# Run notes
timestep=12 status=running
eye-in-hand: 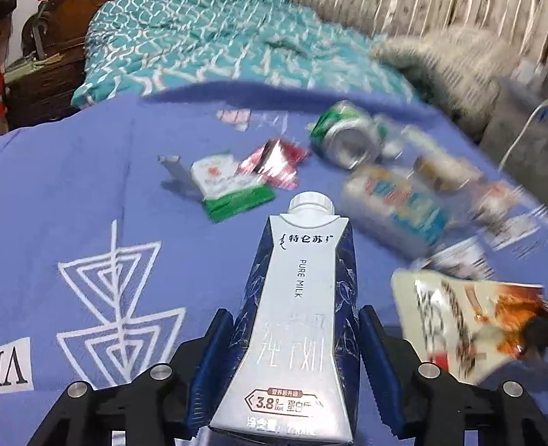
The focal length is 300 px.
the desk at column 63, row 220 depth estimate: 0.225 metres
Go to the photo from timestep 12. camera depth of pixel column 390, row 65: 0.804 metres
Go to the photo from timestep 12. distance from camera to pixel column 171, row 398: 0.067 metres
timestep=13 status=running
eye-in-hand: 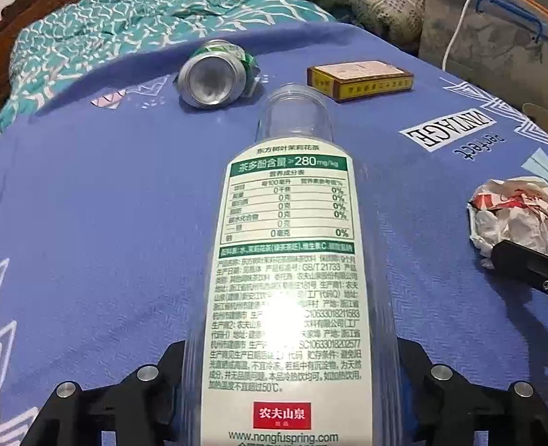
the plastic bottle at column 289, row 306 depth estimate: 0.074 metres
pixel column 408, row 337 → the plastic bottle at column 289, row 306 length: 0.085 metres
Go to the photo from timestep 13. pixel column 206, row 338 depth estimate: 0.074 metres
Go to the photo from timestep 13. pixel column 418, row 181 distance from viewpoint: 0.196 metres
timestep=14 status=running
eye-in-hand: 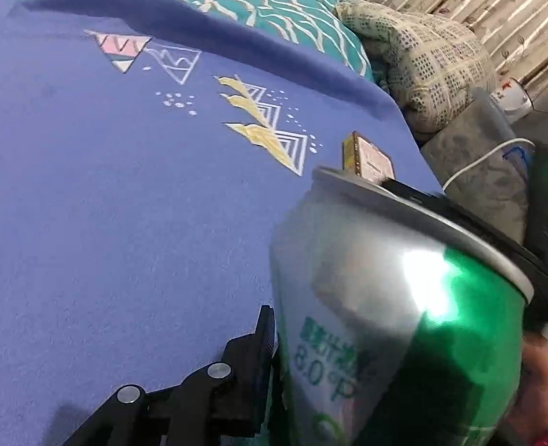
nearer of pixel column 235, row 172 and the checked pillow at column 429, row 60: pixel column 235, row 172
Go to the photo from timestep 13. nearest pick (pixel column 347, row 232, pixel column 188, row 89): pixel column 347, row 232
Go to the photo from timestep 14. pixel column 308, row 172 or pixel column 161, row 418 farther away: pixel column 308, row 172
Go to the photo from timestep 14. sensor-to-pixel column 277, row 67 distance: 0.358 metres
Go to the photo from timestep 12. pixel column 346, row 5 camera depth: 1.454 metres
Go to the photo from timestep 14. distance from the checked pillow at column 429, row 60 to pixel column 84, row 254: 0.738 metres
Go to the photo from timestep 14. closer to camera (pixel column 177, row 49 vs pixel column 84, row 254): pixel column 84, row 254
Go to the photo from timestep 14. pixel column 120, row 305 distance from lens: 0.120 metres
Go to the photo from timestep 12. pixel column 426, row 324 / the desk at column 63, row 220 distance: 0.300 metres
